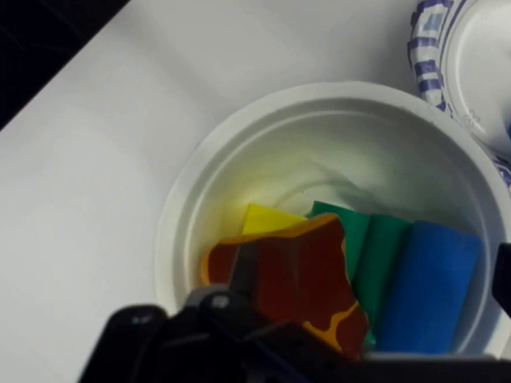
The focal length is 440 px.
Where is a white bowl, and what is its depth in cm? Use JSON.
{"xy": [345, 143], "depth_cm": 21.5}
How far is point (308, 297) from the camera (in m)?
0.194
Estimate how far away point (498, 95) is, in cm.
25.0
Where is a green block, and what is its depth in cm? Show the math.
Pixel: (389, 228)
Edges: (361, 306), (392, 216)
Apparent size = √((392 - 361)² + (306 - 216)²) = 95 px
Actual size ≈ 4.9 cm
Distance from the camera = focal length · actual size / apparent size = 440 · 4.9 / 95 = 22.7 cm
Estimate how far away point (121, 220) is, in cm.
23.5
